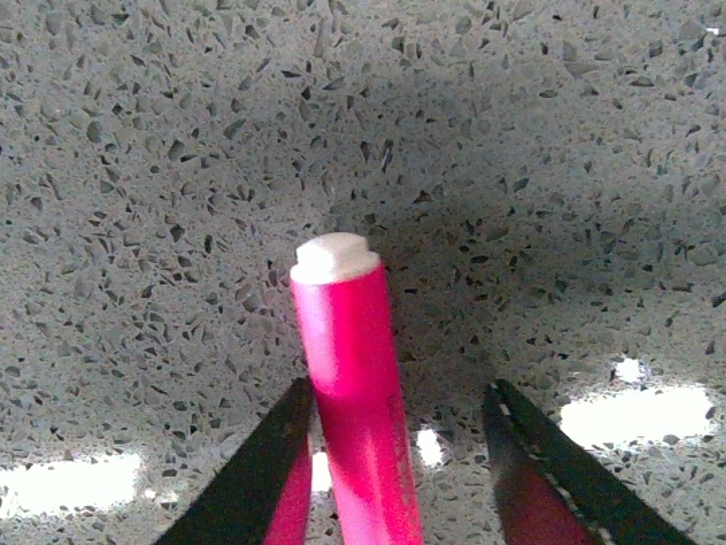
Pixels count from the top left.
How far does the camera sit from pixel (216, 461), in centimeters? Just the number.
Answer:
10.9
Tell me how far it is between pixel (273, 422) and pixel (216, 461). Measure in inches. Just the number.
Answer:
1.3
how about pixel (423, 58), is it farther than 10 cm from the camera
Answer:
No
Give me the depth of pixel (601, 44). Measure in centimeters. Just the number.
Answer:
8.5
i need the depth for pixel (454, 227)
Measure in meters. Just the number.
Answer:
0.094
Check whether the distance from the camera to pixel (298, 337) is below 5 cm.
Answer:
No
